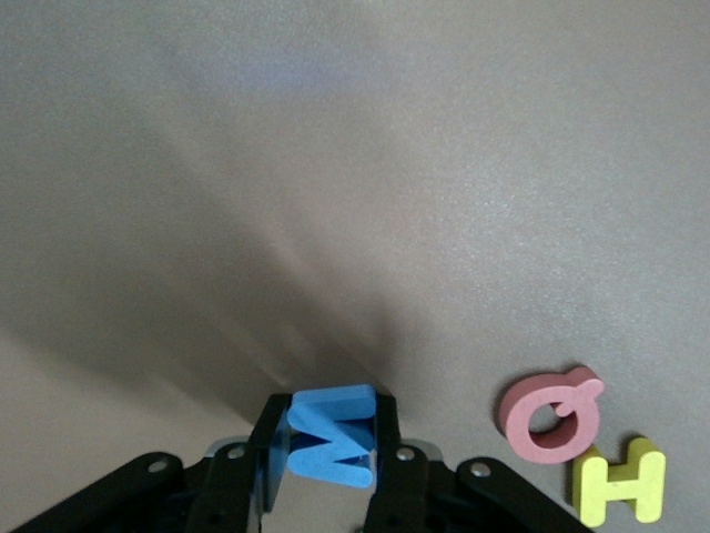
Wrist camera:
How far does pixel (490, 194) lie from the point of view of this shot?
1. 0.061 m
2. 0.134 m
2
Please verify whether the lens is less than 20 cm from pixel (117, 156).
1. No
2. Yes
2
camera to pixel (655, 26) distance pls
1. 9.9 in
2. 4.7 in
2
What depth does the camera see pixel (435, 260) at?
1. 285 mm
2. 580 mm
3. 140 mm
3
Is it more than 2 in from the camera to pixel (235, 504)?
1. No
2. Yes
2
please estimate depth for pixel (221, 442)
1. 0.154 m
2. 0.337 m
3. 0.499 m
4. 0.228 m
1
